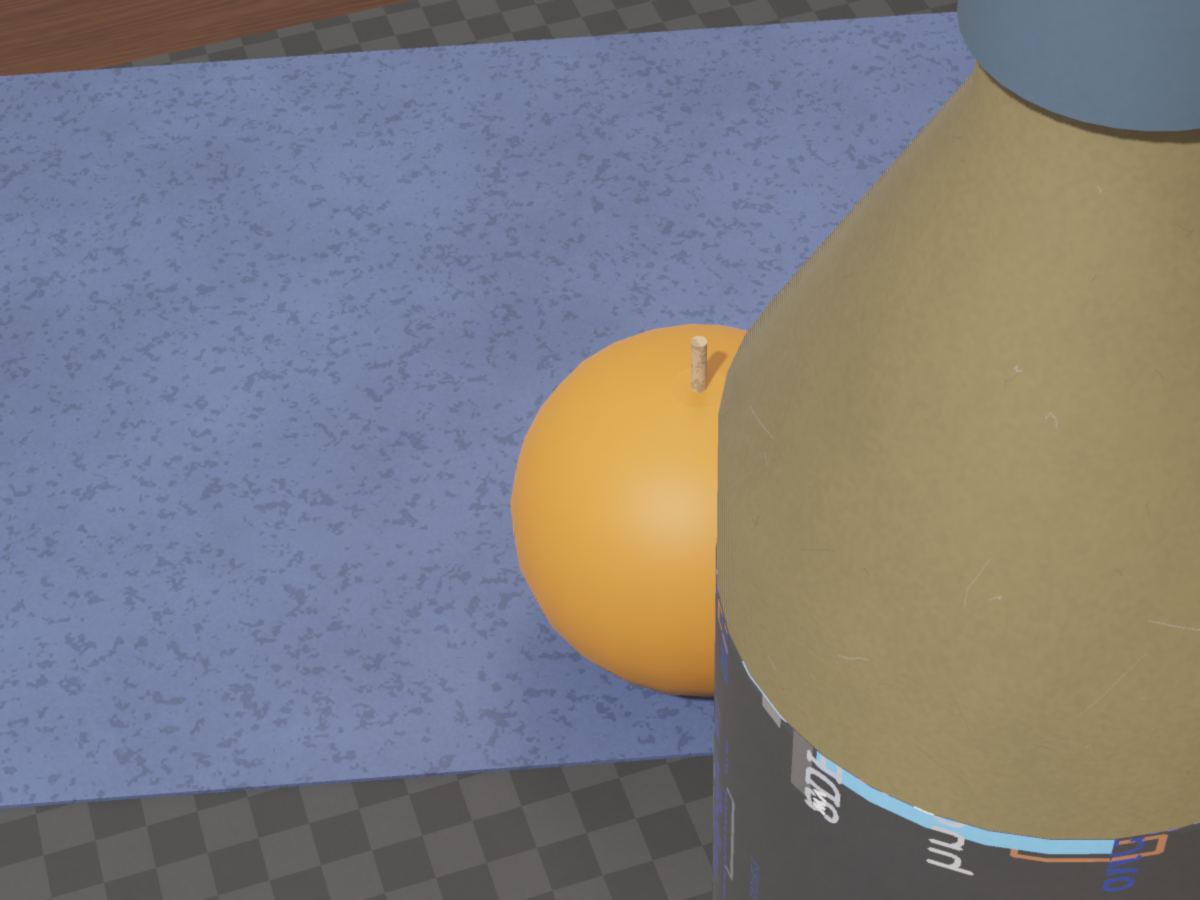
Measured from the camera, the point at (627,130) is 19.2 inches away.
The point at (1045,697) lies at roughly 7.8 inches from the camera.
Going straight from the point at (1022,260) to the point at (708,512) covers 6.1 inches.
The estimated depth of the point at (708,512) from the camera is 13.4 inches.
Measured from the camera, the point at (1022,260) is 7.4 inches away.
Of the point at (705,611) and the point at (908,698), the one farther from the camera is the point at (705,611).
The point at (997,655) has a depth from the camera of 7.8 inches.
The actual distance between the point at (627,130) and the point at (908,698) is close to 11.7 inches.
